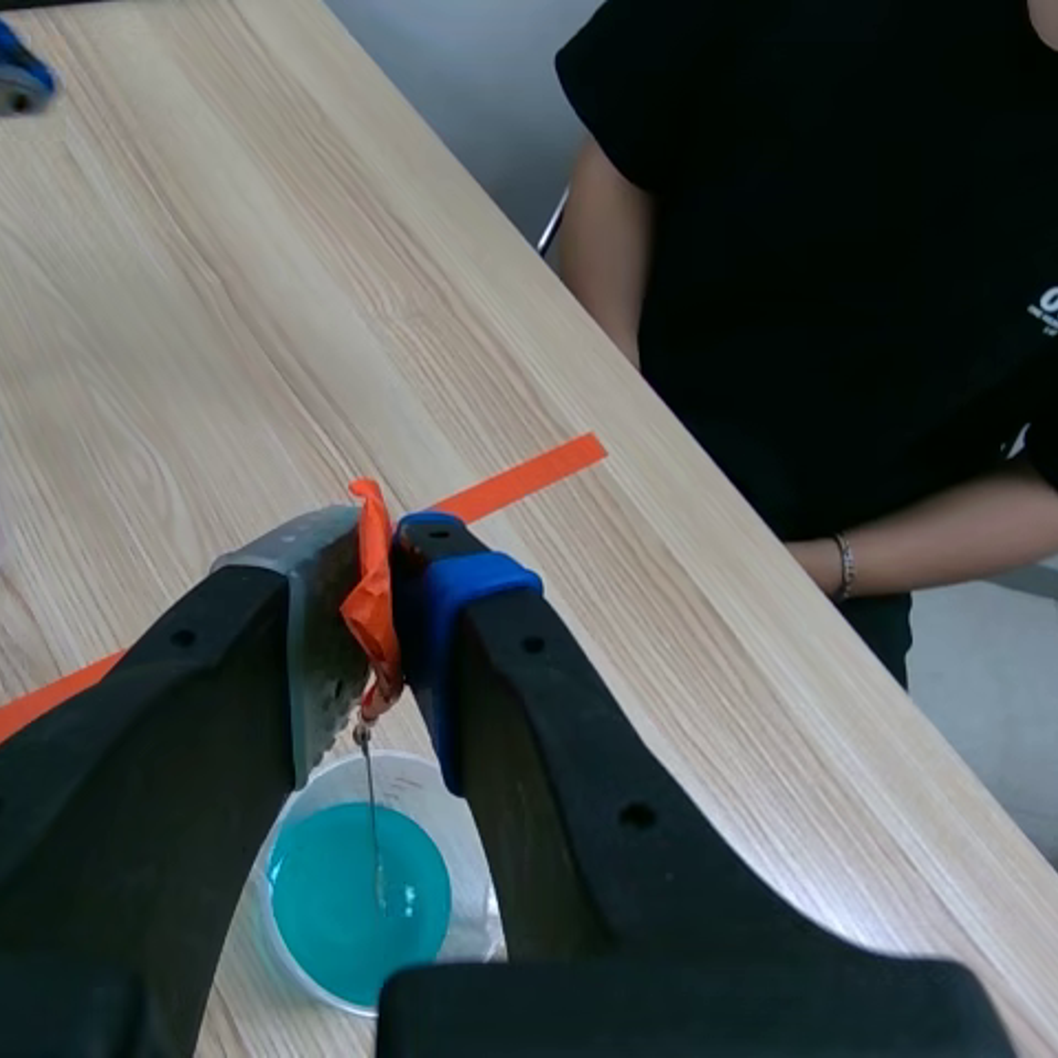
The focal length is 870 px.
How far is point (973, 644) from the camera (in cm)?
146.4
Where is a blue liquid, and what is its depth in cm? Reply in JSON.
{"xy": [344, 937], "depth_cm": 36.4}
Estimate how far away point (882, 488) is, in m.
0.66
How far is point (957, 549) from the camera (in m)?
0.68
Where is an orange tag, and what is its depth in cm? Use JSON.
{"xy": [369, 611], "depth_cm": 11.2}
